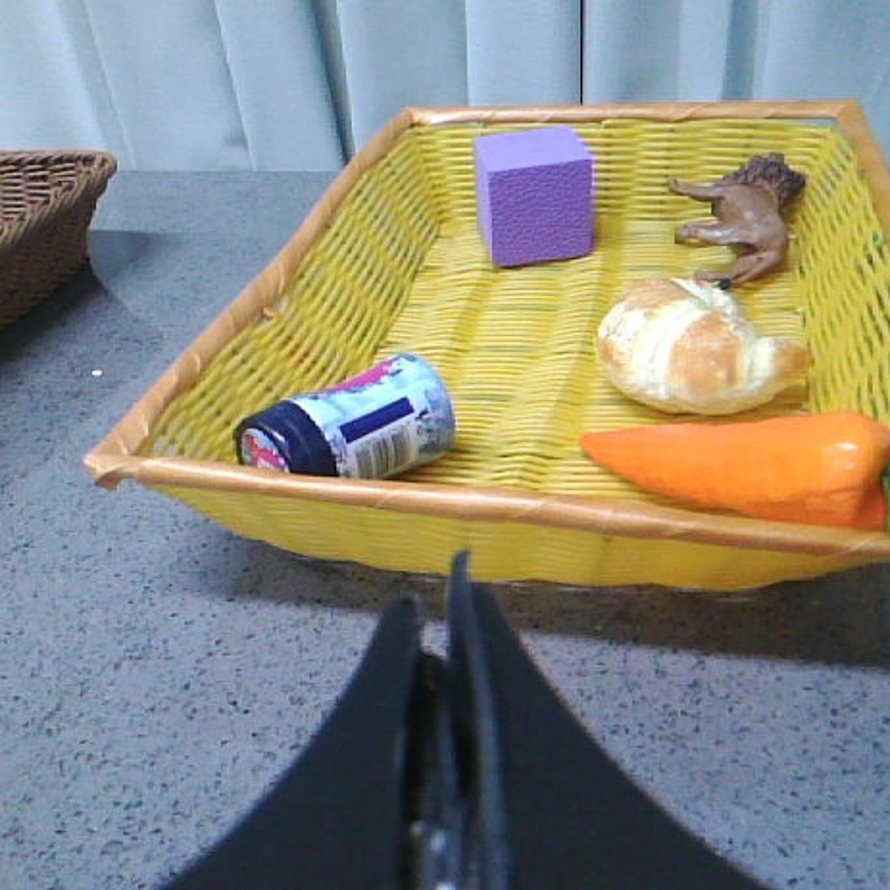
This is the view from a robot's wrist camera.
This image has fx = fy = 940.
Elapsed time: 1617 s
Before the grasp: does the toy croissant @ (x=698, y=345) fit within a 20 centimeters grip aperture? (yes/no) yes
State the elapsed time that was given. 1617 seconds
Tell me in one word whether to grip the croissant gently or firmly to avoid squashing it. Gently
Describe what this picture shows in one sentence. A gripper points toward a yellow woven basket on a speckled grey surface, holding a purple cube, a brown toy animal, a croissant, an orange carrot-shaped item and a small jar with a dark lid.
Depth comparison between the toy croissant @ (x=698, y=345) and the purple foam cube @ (x=531, y=195): which is farther? the purple foam cube
